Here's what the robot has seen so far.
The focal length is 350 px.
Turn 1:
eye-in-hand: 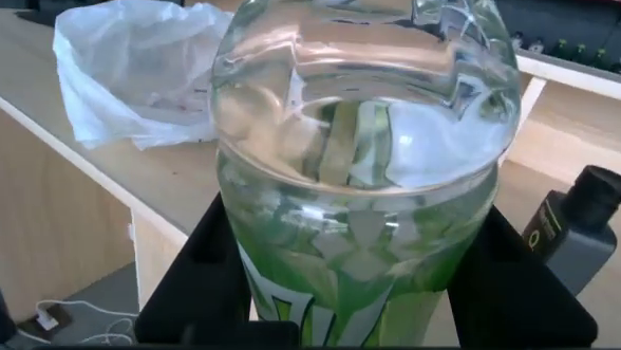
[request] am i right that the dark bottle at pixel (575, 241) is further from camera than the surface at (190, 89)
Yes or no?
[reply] No
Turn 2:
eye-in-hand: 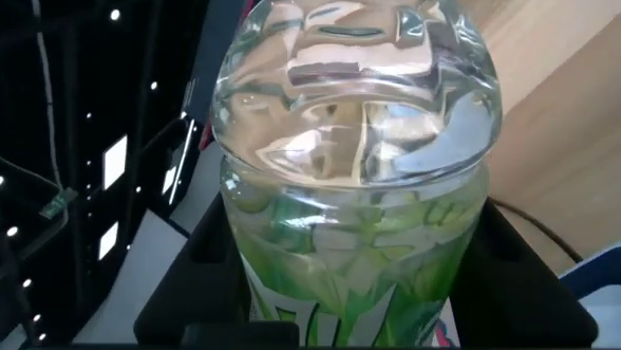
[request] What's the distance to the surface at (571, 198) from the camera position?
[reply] 28.6 cm
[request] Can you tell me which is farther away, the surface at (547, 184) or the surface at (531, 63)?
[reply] The surface at (531, 63)
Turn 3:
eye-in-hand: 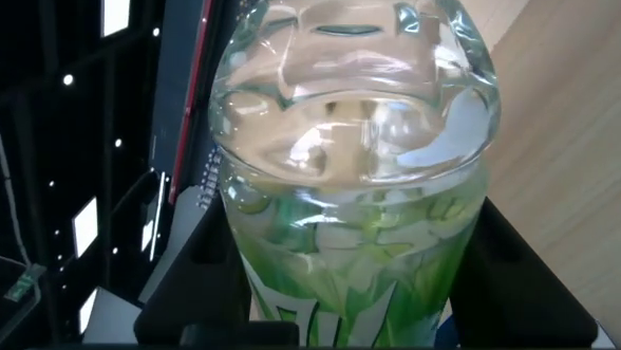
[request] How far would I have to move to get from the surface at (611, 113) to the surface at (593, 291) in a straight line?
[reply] 11.4 cm
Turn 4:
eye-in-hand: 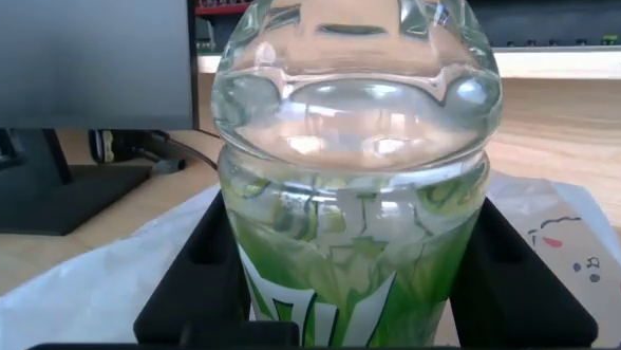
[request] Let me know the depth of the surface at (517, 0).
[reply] 159.3 cm
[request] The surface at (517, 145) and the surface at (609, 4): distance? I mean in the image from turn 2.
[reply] 15.8 cm
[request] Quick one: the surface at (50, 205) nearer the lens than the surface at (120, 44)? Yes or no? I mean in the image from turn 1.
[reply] No
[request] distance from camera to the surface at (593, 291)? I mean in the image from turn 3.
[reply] 19.6 cm
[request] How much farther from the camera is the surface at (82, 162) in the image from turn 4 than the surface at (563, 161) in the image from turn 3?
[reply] 36.8 cm
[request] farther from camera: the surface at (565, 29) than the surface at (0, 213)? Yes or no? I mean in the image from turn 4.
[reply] Yes
